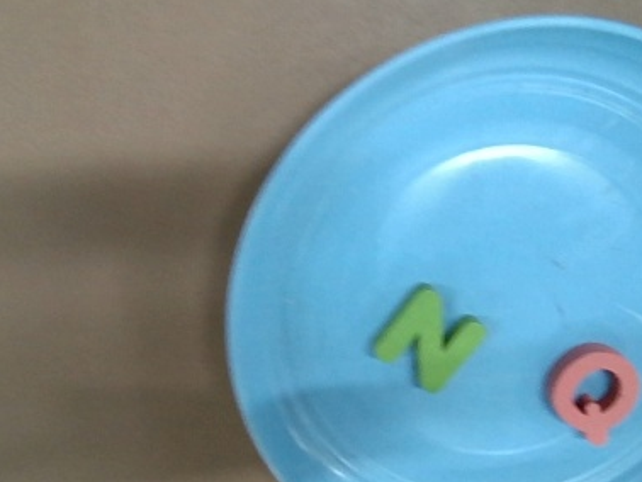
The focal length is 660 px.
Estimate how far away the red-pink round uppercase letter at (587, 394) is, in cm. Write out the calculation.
True span ≈ 3.2 cm
Opposite edges: (565, 421), (621, 355)
Span in pixels = sqrt((621 - 565)^2 + (421 - 355)^2) = 87 px
Depth = focal length * true span / span in pixels = 660 * 3.2 / 87 = 24.3 cm
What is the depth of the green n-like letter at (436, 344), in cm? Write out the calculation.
True span ≈ 3.0 cm
Opposite edges: (395, 315), (461, 362)
Span in pixels = sqrt((461 - 395)^2 + (362 - 315)^2) = 81 px
Depth = focal length * true span / span in pixels = 660 * 3.0 / 81 = 24.4 cm
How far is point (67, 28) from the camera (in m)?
0.21
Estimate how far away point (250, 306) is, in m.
0.21
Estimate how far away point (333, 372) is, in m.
0.24
